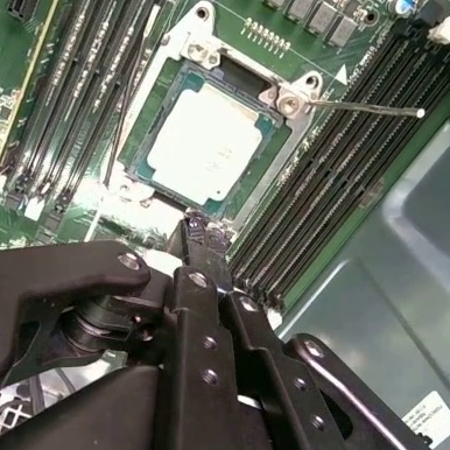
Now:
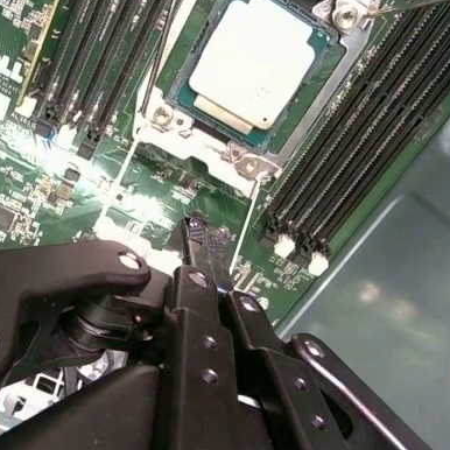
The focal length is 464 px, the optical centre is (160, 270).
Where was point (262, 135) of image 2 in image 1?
[217, 206]
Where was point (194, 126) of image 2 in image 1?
[153, 196]
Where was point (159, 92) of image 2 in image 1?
[120, 166]
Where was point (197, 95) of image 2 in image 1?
[155, 170]
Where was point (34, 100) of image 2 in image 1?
[4, 177]
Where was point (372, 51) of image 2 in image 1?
[316, 131]
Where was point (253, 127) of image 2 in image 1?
[208, 199]
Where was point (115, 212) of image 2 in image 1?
hidden
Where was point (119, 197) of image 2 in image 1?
hidden
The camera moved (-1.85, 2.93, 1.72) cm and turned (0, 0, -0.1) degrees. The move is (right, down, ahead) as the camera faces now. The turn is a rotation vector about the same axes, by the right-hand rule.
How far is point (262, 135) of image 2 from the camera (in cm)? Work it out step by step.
Match in image 1: (217, 206)
Lens distortion: small
Without the rotation = (217, 206) rotated by (0, 0, 0.1) degrees = (217, 206)
Parallax in y = 206 - 135 = 71 px
Pixels from centre = 206 - 270 = -64 px
Depth = (focal length × move down - pixels from centre × move ahead) / parallax = (464 × 2.93 - (-64) × 1.72) / 71 = (1359.52 - (-110.08)) / 71 = 1469.6 / 71 = 20.7 cm
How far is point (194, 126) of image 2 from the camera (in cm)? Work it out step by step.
Match in image 1: (153, 196)
Lens distortion: small
Without the rotation = (153, 196) rotated by (0, 0, 0.1) degrees = (153, 196)
Parallax in y = 196 - 126 = 70 px
Pixels from centre = 196 - 270 = -74 px
Depth = (focal length × move down - pixels from centre × move ahead) / parallax = (464 × 2.93 - (-74) × 1.72) / 70 = (1359.52 - (-127.28)) / 70 = 1486.8 / 70 = 21.2 cm
